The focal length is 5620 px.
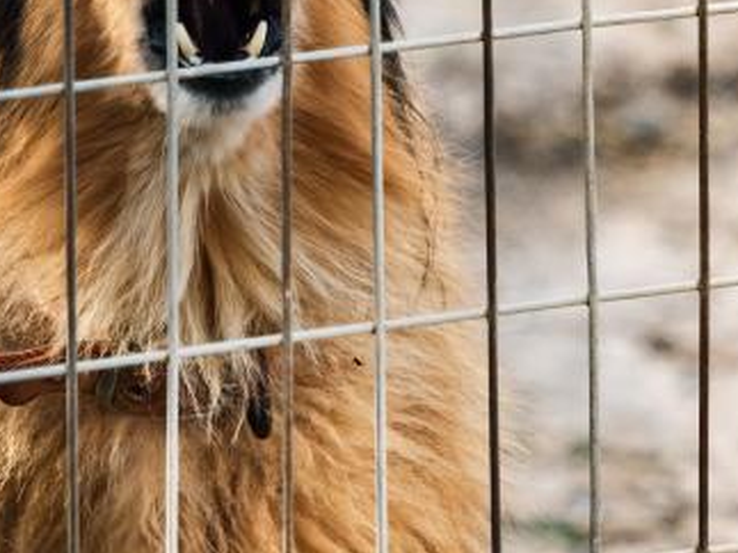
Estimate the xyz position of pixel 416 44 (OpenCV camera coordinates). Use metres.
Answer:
(0.05, -0.23, 5.47)

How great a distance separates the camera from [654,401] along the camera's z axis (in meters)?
12.0

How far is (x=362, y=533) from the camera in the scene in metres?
7.53

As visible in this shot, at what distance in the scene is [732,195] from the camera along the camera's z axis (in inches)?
520

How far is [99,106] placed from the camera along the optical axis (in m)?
7.60

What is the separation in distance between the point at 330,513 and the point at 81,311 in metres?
0.43

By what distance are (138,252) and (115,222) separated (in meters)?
0.05

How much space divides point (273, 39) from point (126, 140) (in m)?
0.24

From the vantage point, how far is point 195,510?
7277mm

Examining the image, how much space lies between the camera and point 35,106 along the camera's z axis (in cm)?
781

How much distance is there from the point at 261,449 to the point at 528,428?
5.97 ft

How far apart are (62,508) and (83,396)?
5.7 inches

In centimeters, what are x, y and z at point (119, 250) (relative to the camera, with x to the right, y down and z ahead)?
(-34, -4, 764)

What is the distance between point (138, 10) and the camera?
749 centimetres

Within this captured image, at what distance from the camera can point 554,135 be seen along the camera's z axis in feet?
45.4

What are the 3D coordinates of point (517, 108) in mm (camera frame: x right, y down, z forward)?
(368, -417, 13954)

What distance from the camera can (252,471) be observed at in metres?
7.38

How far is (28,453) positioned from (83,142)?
630 millimetres
